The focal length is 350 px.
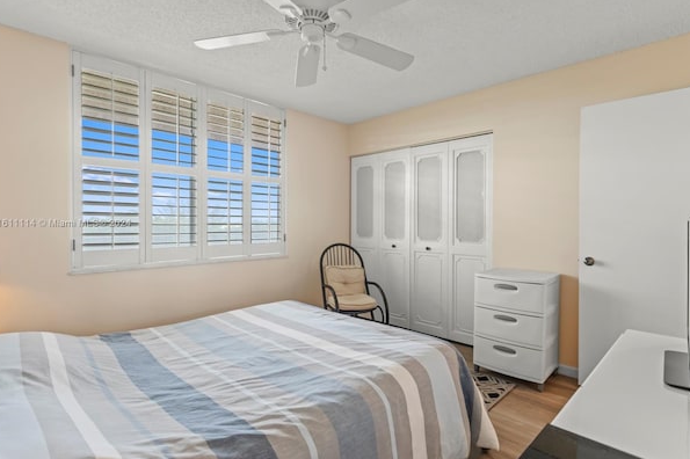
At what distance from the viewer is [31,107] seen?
2.38 meters

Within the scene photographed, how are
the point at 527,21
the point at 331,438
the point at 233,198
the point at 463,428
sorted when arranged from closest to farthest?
1. the point at 331,438
2. the point at 463,428
3. the point at 527,21
4. the point at 233,198

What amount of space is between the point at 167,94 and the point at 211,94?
15.2 inches

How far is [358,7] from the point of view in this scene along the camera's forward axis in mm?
1591

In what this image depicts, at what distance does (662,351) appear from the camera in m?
1.36

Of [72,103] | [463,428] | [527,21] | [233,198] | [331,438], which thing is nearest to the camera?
[331,438]

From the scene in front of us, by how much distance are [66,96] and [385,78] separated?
241 cm

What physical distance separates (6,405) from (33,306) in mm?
1455

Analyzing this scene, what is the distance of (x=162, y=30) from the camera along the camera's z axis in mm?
2274

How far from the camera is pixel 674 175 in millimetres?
2268

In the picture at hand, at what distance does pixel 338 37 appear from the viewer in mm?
1808

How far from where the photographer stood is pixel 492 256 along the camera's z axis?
328 centimetres

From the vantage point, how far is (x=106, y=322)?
8.88 ft

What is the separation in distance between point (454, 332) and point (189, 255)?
8.83 feet

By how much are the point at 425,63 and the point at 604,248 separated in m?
1.95

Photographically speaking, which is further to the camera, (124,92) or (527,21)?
(124,92)

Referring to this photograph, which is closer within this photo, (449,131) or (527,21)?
(527,21)

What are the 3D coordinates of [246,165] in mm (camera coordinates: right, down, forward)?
(-975, -641, 3497)

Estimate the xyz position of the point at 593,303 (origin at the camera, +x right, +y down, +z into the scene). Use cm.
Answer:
(188, 56, 261)

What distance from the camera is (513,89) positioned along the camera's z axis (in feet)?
10.1

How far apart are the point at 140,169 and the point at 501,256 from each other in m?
3.19

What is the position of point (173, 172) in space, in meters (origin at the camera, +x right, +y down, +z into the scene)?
(-1.46, -0.49, 3.02)

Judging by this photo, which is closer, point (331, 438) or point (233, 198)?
point (331, 438)
